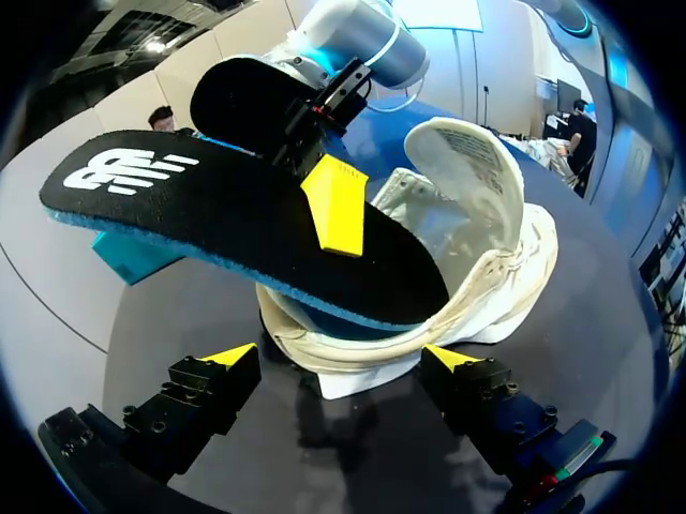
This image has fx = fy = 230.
Query: Estimate how far from the lens the spot at pixel (x=400, y=432) is.
A: 13.5 centimeters
B: 9.5 centimeters
Result: A
Query: I want the one farther from the camera, the spot at pixel (x=381, y=168) or the spot at pixel (x=264, y=218).
A: the spot at pixel (x=381, y=168)
B: the spot at pixel (x=264, y=218)
Result: A
Query: What's nearer the camera in this picture, the spot at pixel (x=352, y=192) or the spot at pixel (x=264, y=245)?
A: the spot at pixel (x=264, y=245)
B: the spot at pixel (x=352, y=192)
Result: A
Query: Where along the depth axis is the spot at pixel (x=364, y=334), counting from the camera?
A: 11.1 centimeters
B: 2.7 centimeters
C: 5.5 centimeters
D: 1.4 centimeters
Result: A
